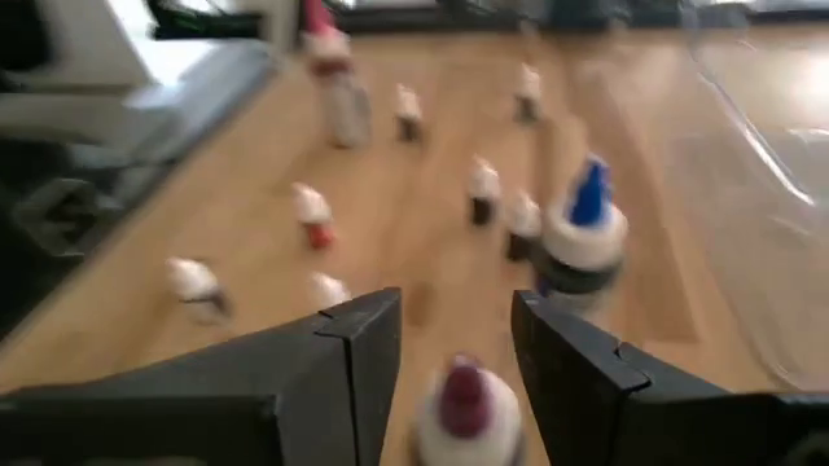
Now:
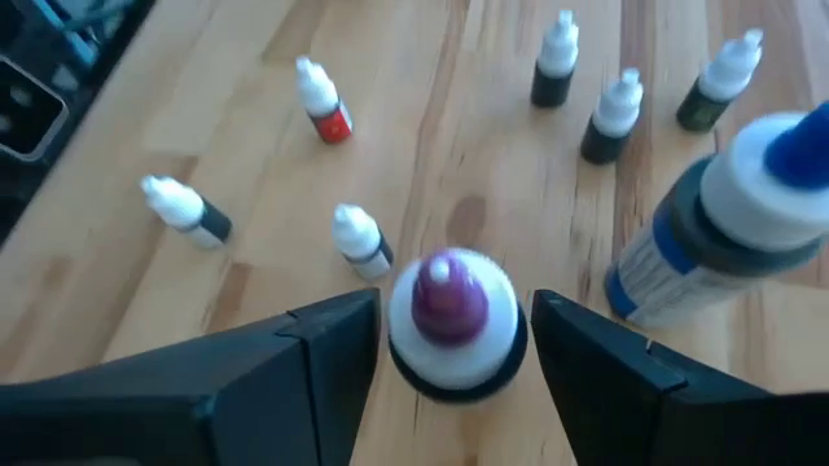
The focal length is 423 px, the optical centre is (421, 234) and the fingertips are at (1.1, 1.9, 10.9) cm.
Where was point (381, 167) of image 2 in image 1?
[354, 265]
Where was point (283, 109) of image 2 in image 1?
[281, 224]
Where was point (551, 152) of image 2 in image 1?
[483, 256]
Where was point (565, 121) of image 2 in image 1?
[493, 234]
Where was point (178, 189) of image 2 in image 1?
[198, 266]
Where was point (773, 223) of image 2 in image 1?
[584, 250]
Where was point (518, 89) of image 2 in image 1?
[457, 212]
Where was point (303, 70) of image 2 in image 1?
[297, 189]
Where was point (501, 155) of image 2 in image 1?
[446, 257]
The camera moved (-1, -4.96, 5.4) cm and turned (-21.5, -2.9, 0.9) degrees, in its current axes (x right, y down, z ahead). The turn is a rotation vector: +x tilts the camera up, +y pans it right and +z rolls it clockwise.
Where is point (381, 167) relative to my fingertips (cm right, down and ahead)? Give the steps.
Same point in image 1: (354, 265)
Lens distortion: small
Corrected for the turn = (354, 265) rotated by (21.5, 2.9, -0.9) degrees = (373, 103)
Disparity in y = 103 − 167 = -64 px
Pixels from centre = 103 − 234 = -131 px
Depth = (focal length × move down − pixels from centre × move ahead) / disparity = (423 × (-4.96) − (-131) × 5.4) / (-64) = (-2098.08 − (-707.4)) / (-64) = -1390.68 / (-64) = 21.7 cm
Right of the camera = (x − centre x) × depth / focal length = (381 − 421) × 21.7 / 423 = -2.1 cm
Down from the camera = (y − centre y) × depth / focal length = (167 − 234) × 21.7 / 423 = -3.4 cm
Offset = (right, down, depth) − fingertips = (-2.1, -3.4, 21.7) − (1.1, 1.9, 10.9) = (-3.2, -5.3, 10.8) cm
Between the fingers? no
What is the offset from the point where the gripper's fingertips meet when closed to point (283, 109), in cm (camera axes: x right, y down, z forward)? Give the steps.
Same point in image 1: (281, 224)
Lens distortion: small
Corrected for the turn = (281, 224) rotated by (21.5, 2.9, -0.9) degrees = (293, 60)
Disparity in y = 60 − 109 = -49 px
Pixels from centre = 60 − 234 = -174 px
Depth = (focal length × move down − pixels from centre × move ahead) / disparity = (423 × (-4.96) − (-174) × 5.4) / (-49) = (-2098.08 − (-939.6)) / (-49) = -1158.48 / (-49) = 23.6 cm
Right of the camera = (x − centre x) × depth / focal length = (283 − 421) × 23.6 / 423 = -7.7 cm
Down from the camera = (y − centre y) × depth / focal length = (109 − 234) × 23.6 / 423 = -7.0 cm
Offset = (right, down, depth) − fingertips = (-7.7, -7.0, 23.6) − (1.1, 1.9, 10.9) = (-8.8, -8.9, 12.7) cm
Between the fingers? no
